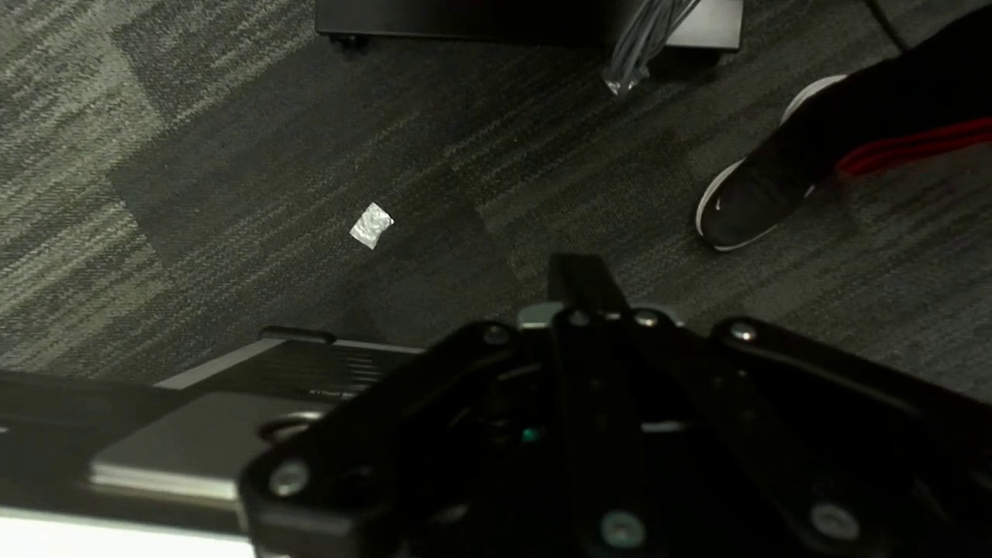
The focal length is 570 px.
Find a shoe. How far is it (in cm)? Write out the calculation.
Position in the image: (756, 192)
Edge pixels: (730, 165), (775, 226)
Apparent size = √((775 - 730)² + (226 - 165)²) = 76 px
Real size ≈ 11.5 cm
Depth = focal length · real size / apparent size = 570 · 11.5 / 76 = 86.2 cm
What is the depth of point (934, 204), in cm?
87.4
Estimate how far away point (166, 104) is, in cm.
93.6
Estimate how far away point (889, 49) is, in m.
0.855
